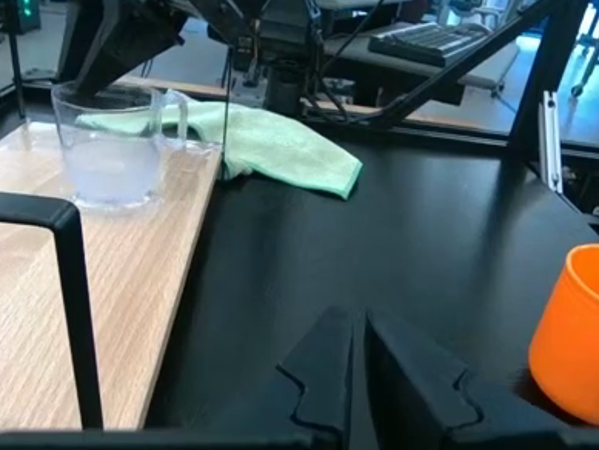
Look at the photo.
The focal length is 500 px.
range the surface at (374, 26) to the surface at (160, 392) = 1086 millimeters.
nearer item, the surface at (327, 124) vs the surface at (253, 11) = The surface at (327, 124).
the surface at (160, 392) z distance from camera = 285 millimeters.
